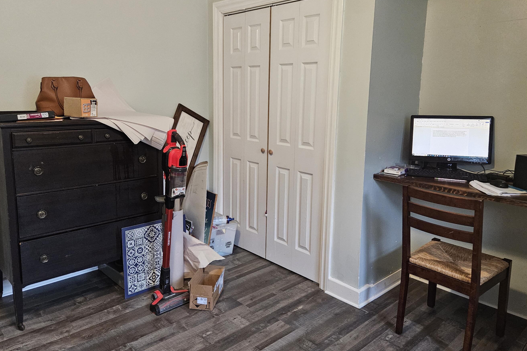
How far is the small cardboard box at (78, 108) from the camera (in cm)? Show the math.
Edges: (63, 107), (97, 108)
Actual size ~ 21.7 cm
Size in pixels = sqrt((97 - 63)**2 + (108 - 107)**2) = 34 px
Focal length ~ 400 px
Depth = focal length * actual size / size in pixels = 400 * 21.7 / 34 = 255.3 cm
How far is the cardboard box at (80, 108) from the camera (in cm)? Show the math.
Edges: (63, 107), (97, 108)
Actual size ~ 21.8 cm
Size in pixels = sqrt((97 - 63)**2 + (108 - 107)**2) = 34 px
Depth = focal length * actual size / size in pixels = 400 * 21.8 / 34 = 256.5 cm
